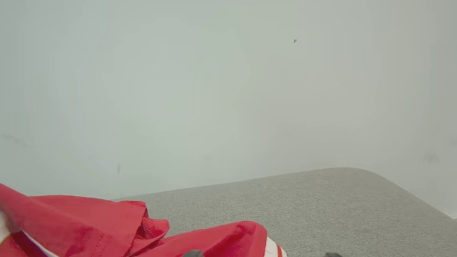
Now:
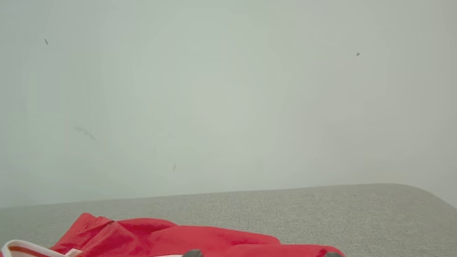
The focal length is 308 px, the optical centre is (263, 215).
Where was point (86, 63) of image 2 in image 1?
[8, 66]
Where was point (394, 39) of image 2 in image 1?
[330, 24]
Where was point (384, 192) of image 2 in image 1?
[330, 176]
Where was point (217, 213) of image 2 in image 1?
[162, 213]
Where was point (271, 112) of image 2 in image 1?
[214, 104]
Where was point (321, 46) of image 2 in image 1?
[258, 34]
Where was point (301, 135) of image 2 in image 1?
[248, 126]
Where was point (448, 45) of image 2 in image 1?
[382, 28]
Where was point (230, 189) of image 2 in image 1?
[181, 187]
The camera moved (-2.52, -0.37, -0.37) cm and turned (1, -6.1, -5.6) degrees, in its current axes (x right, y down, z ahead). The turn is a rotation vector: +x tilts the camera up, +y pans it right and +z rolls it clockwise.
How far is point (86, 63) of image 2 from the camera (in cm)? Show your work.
In image 1: (8, 66)
Lens distortion: too large to triangulate
Depth ~ 54.6 cm
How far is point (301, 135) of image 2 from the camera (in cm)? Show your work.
In image 1: (248, 126)
Lens distortion: small
With the camera's turn undone = (248, 126) rotated by (-1, 6.1, 5.6) degrees = (289, 132)
Disparity in x = 289 - 301 = -12 px
Pixels from centre = 289 - 263 = 26 px
Depth = (focal length * move right - pixels from centre * move ahead) / disparity = (308 * (-2.52) - 26 * (-0.37)) / (-12) = (-776.16 - (-9.62)) / (-12) = -766.54 / (-12) = 63.9 cm
